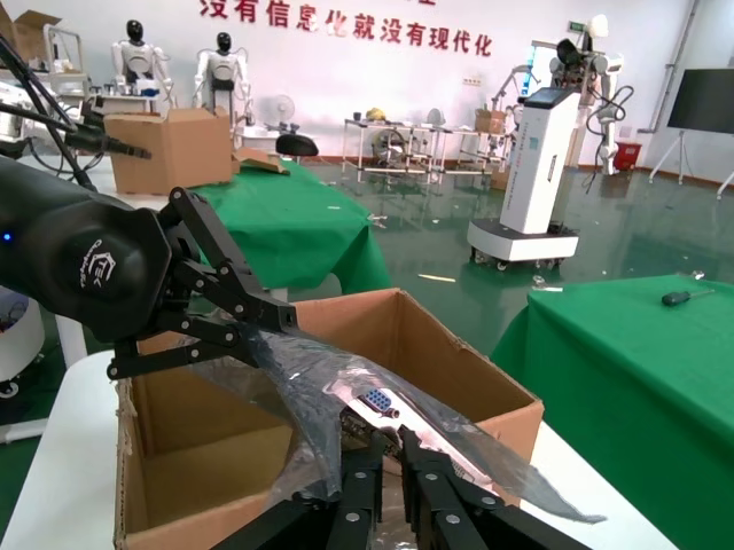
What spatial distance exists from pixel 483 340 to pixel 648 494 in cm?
149.0

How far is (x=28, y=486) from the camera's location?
44.3cm

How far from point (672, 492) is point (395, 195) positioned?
169.83 inches

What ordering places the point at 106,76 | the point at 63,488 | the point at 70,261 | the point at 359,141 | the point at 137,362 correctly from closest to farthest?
the point at 70,261
the point at 137,362
the point at 63,488
the point at 106,76
the point at 359,141

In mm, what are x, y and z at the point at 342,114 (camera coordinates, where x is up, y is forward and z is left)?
(1999, 5468, 331)

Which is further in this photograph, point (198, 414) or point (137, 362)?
point (198, 414)

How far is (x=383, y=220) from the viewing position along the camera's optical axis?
13.020 feet

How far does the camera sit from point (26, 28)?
2.65 m

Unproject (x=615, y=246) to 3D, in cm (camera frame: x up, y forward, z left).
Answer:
(26.2, 377.1, -207.5)

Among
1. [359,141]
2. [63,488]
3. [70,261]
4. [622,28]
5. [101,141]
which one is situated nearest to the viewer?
[70,261]

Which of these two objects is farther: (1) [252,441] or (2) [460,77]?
(2) [460,77]

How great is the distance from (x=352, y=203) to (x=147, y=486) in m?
1.22

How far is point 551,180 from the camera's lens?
113.57 inches

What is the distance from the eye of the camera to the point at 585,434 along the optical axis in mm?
863

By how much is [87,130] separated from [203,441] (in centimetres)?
116.3

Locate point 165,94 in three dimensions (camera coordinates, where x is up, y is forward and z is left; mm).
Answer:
(1845, 4479, 2047)

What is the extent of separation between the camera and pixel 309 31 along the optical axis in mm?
4992

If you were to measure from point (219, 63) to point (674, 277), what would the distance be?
4.79 meters

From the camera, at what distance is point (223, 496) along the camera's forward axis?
0.45 metres

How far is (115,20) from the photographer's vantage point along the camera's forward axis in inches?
173.08

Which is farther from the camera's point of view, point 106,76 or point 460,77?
point 460,77

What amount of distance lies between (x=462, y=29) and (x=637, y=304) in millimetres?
5532

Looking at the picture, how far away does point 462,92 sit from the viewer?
585.2 cm
